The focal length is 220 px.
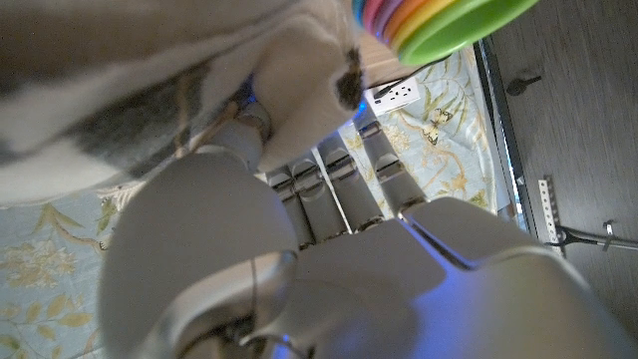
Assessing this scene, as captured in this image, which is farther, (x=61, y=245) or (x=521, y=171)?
(x=521, y=171)

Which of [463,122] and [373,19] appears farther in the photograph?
[463,122]

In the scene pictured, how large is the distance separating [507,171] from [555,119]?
0.38 m

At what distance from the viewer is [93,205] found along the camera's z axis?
1.219ft

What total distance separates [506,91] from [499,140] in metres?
0.28

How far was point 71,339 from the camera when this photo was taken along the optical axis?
36.2cm

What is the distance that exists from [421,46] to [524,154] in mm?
1766

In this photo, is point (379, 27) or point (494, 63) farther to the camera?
point (494, 63)

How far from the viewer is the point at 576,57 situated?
103.8cm

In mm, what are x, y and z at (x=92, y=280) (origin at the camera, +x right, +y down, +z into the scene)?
(-370, 146, 370)

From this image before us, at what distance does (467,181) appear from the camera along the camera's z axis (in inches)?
21.71

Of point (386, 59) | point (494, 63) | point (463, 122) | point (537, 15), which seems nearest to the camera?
point (386, 59)

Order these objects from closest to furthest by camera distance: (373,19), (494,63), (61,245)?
1. (373,19)
2. (61,245)
3. (494,63)

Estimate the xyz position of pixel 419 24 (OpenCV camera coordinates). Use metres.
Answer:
(0.037, -0.052, 0.078)

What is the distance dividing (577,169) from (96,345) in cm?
193.2

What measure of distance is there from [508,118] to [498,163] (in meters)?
0.27

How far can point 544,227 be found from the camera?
4.496ft

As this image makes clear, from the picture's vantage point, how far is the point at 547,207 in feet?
4.35

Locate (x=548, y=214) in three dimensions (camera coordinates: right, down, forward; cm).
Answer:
(140.5, 16.2, 132.9)

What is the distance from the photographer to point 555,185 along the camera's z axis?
4.149 ft

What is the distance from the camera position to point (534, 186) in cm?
136.0

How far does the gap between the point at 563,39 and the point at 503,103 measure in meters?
0.35

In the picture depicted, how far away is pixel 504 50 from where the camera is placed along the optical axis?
1.28 metres
